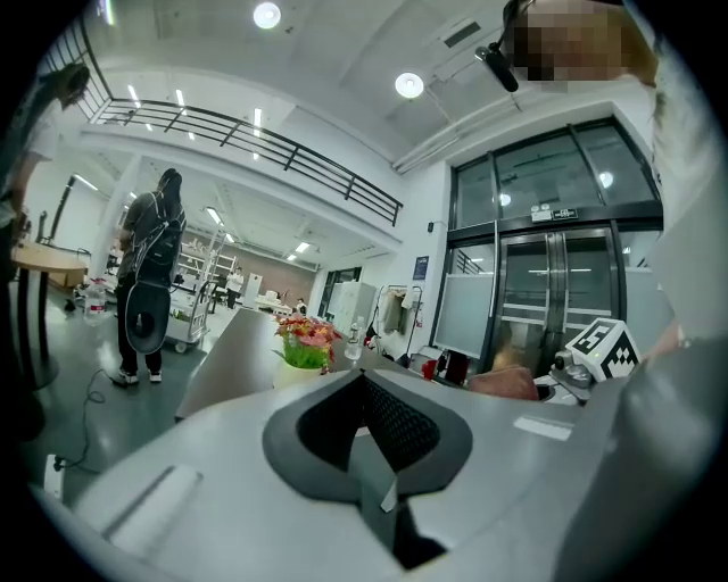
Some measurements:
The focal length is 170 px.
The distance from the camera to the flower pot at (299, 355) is 36 cm.
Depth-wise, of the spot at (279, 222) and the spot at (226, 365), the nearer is the spot at (226, 365).
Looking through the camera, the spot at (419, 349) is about 269 cm away.
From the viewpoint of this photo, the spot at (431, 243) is 310 cm away.
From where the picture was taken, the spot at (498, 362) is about 194 cm away.
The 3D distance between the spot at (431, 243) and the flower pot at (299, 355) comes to 325 cm.
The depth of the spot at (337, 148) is 326 cm.
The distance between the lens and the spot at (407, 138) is 343 cm.
